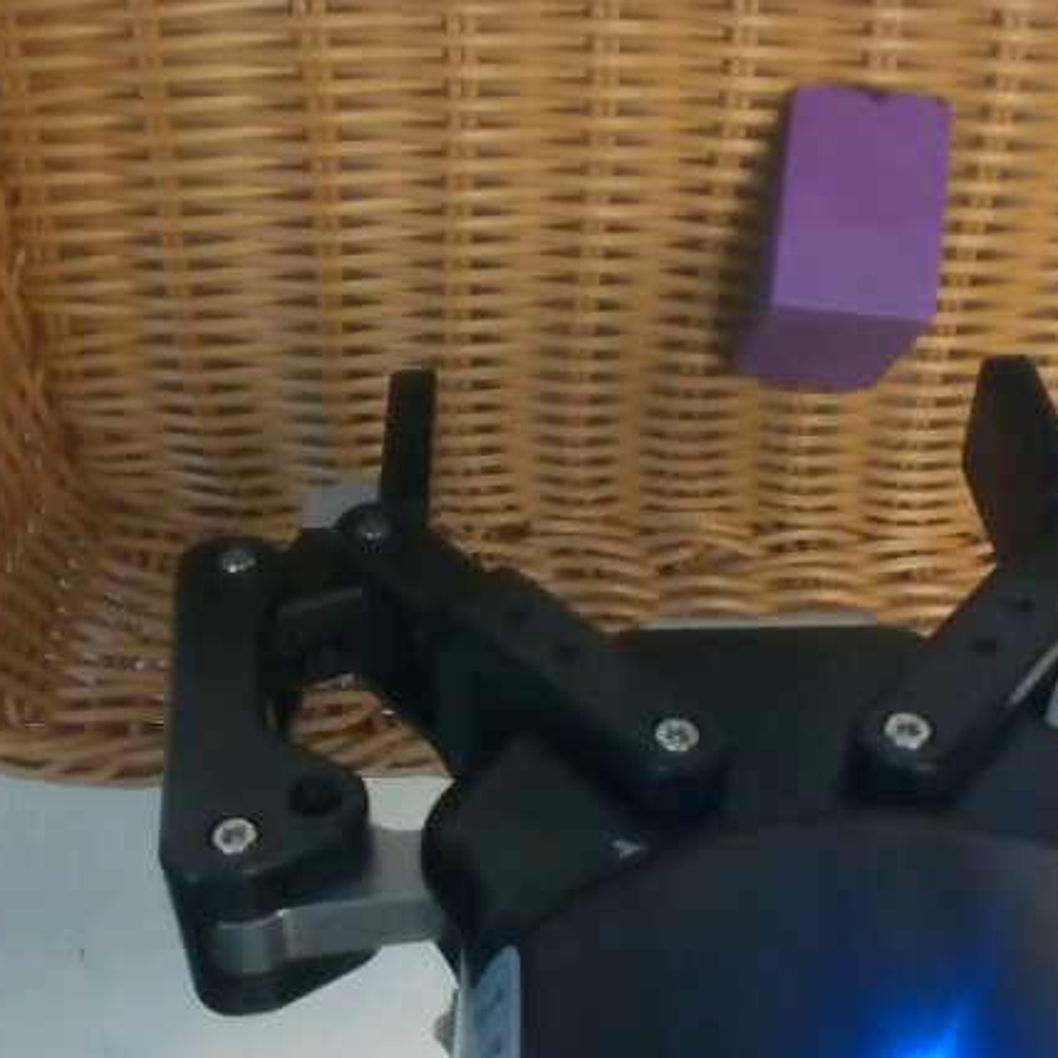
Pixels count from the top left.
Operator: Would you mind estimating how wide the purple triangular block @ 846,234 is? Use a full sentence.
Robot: A gripper closing on the purple triangular block @ 846,234 needs an opening of about 3.3 cm.
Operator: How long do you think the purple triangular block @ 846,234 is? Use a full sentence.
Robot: Based on the photo, the length of the purple triangular block @ 846,234 is estimated at 6.0 cm.
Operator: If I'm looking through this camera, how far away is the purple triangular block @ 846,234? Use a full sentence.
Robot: Measured from the camera, the purple triangular block @ 846,234 is 28.3 cm away.
